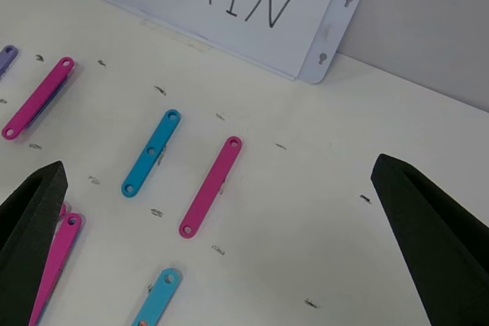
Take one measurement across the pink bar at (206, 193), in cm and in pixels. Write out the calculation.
True size ≈ 12.9 cm
Edge pixels: (183, 237), (237, 137)
Apparent size = √((237 − 183)² + (237 − 137)²) = 114 px
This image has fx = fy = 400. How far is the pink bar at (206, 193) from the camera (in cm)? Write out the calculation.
Depth = focal length × true size / apparent size = 400 × 12.9 / 114 = 45.3 cm
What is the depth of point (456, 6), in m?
0.38
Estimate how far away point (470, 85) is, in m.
0.44
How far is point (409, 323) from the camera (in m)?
0.38
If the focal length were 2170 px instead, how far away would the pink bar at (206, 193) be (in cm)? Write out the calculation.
Depth = focal length × true size / apparent size = 2170 × 12.9 / 114 = 245.6 cm
